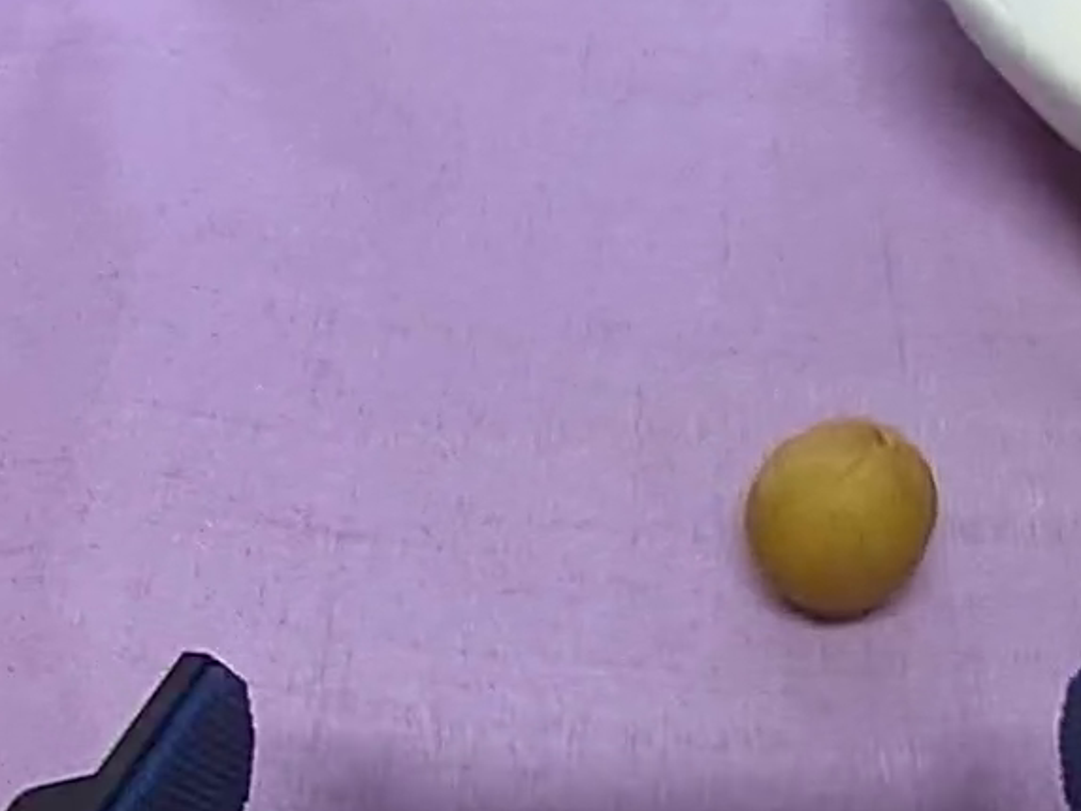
Let me know whether the small yellow fruit near 842,497 exceeds 6 centimetres in width. True or false?
Answer: false
What's the camera depth reading for the small yellow fruit near 842,497?
Answer: approximately 14.5 centimetres
